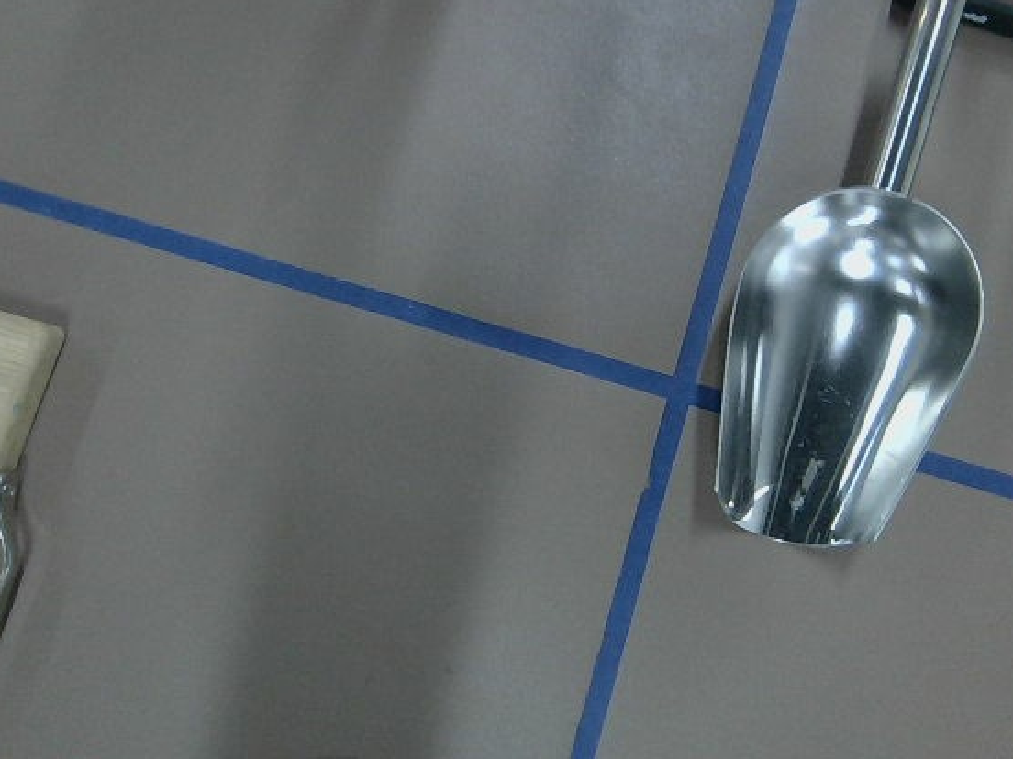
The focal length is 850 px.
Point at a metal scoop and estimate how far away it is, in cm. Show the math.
Position in the image: (857, 308)
Edges: (788, 216), (980, 312)
Size in pixels = sqrt((980 - 788)**2 + (312 - 216)**2) = 215 px
Physical size ~ 8.2 cm
Depth = focal length * physical size / size in pixels = 850 * 8.2 / 215 = 32.4 cm
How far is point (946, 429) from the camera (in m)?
0.369
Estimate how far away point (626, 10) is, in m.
0.390
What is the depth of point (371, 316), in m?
0.368
